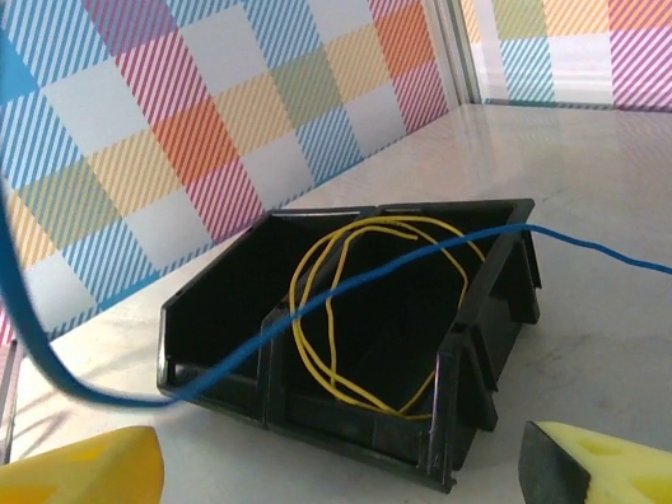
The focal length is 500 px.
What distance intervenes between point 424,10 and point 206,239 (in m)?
0.471

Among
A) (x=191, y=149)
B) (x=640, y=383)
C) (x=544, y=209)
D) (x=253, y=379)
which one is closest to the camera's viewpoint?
(x=640, y=383)

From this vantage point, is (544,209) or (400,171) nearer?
(544,209)

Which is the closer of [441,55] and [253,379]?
[253,379]

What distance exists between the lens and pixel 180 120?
25.30 inches

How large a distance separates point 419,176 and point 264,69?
257mm

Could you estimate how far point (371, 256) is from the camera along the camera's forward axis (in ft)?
1.191

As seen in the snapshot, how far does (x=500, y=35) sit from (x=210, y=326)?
581 millimetres

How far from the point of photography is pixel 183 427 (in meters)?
0.375

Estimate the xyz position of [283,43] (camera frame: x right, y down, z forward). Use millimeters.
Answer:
(-71, -279, 675)

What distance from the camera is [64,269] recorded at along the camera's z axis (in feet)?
2.075

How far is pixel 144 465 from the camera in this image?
0.282 ft

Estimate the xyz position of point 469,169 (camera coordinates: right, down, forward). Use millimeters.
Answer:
(153, -94, 578)

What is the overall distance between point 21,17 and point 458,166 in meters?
0.512

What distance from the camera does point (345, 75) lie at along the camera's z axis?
2.390 feet

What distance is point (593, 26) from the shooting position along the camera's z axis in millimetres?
581

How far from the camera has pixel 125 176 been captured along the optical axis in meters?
0.632

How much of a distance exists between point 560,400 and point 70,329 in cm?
61.2

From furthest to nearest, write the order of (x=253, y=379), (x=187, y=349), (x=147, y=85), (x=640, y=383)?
(x=147, y=85) > (x=187, y=349) > (x=253, y=379) > (x=640, y=383)

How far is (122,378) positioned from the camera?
1.516 ft

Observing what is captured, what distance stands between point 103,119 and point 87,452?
607 mm

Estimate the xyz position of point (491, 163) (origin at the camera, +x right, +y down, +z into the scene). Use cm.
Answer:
(17.7, -10.0, 56.9)

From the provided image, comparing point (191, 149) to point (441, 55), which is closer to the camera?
point (191, 149)
